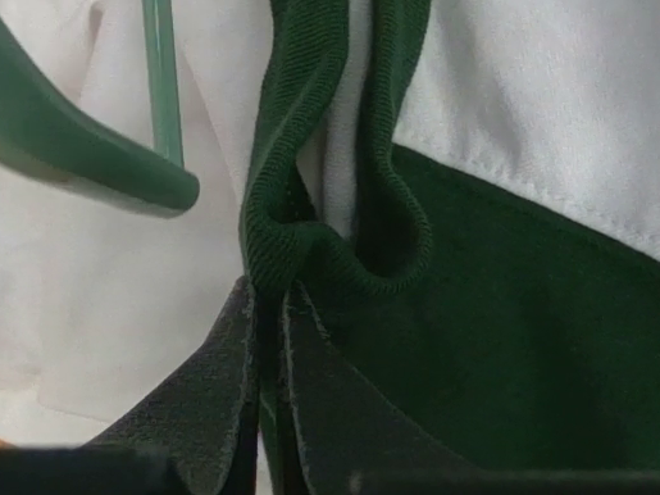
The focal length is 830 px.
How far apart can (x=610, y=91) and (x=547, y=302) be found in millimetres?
42

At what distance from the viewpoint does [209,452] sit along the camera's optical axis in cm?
8.0

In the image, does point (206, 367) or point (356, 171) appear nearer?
point (206, 367)

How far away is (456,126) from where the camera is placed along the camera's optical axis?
6.88 inches

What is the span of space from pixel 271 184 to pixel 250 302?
0.069 ft

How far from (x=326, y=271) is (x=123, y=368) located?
96 mm

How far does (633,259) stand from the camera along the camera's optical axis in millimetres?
157

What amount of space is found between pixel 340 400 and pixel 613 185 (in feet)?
0.287

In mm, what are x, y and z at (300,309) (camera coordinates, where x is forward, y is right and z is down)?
(132, -5, 10)

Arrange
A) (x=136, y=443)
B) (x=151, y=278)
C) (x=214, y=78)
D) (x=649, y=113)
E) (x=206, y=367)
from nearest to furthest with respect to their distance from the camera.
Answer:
1. (x=136, y=443)
2. (x=206, y=367)
3. (x=649, y=113)
4. (x=214, y=78)
5. (x=151, y=278)

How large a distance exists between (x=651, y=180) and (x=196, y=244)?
0.108 meters

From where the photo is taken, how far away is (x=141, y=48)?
19.7 cm

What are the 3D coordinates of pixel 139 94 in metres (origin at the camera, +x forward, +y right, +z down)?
(0.200, -0.047, -0.038)

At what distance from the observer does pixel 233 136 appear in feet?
0.583

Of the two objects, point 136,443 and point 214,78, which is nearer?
point 136,443

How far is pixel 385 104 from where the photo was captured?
16.4 cm

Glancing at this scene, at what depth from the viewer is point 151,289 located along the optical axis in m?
0.215

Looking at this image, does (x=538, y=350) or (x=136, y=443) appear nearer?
(x=136, y=443)

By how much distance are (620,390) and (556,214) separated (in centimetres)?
3.5

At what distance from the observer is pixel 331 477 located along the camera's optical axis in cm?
7.2

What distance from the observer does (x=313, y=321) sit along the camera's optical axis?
12.6 cm

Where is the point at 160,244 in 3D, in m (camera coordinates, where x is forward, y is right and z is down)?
(0.211, -0.044, -0.001)

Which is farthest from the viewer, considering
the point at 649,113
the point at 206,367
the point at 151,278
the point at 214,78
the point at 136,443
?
the point at 151,278
